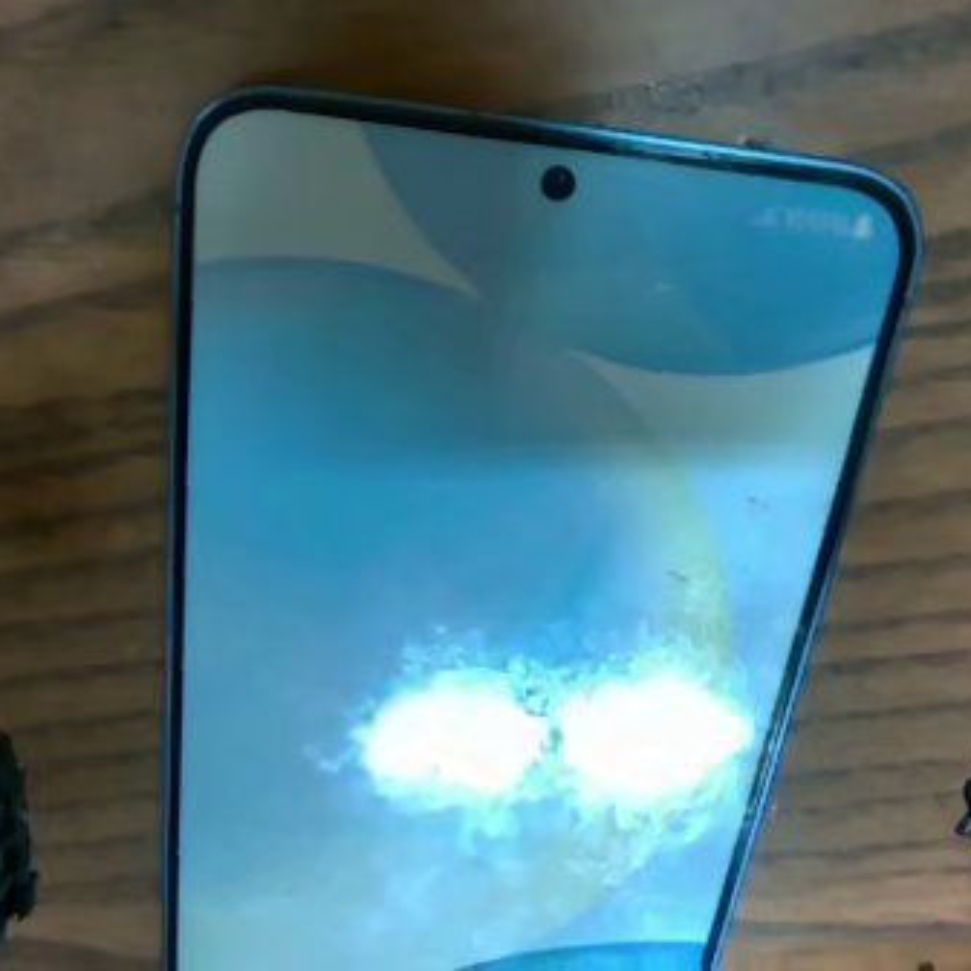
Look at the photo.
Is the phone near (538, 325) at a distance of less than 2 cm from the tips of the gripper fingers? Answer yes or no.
No

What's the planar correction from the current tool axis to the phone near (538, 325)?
0.7 cm right, then 4.1 cm up

